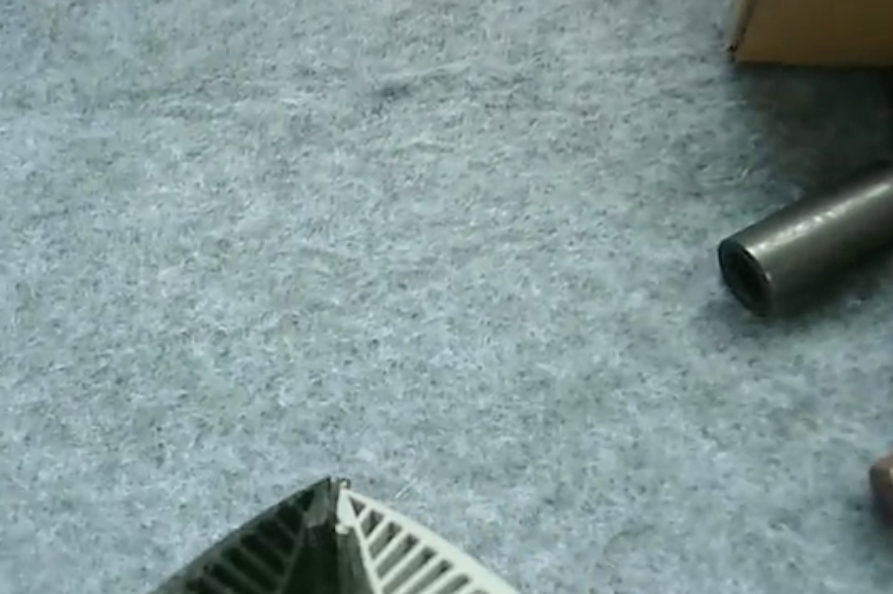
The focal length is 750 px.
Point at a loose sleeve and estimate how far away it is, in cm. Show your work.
Pixel: (825, 235)
Endpoints: (804, 198), (844, 274)
Span in pixels = √((844 - 804)² + (274 - 198)²) = 86 px
True span ≈ 1.7 cm
Depth = focal length · true span / span in pixels = 750 · 1.7 / 86 = 14.8 cm
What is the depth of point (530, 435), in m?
0.16
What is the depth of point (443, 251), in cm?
17.7
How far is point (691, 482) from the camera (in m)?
0.15
